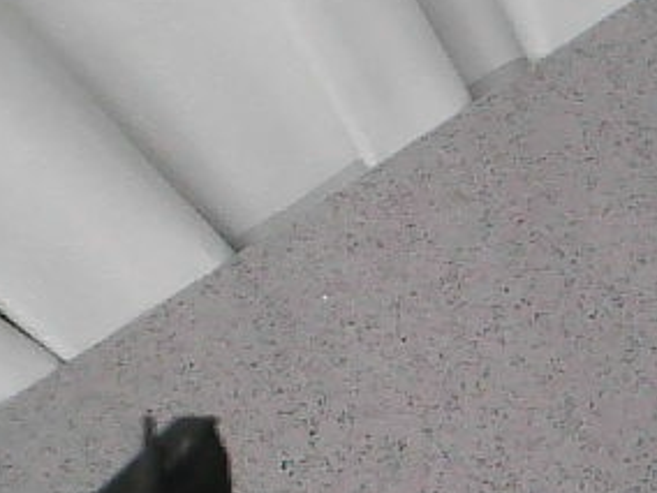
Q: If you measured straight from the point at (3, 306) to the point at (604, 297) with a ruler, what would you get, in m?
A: Roughly 0.301 m in a straight line.
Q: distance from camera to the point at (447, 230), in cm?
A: 59.4 cm from the camera.
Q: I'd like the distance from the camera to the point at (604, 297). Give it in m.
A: 0.534 m from the camera.
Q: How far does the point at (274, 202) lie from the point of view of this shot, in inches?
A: 26.1 in, roughly.
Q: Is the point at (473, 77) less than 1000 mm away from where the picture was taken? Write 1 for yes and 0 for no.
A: 1
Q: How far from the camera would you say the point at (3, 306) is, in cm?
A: Looks like 60.9 cm.
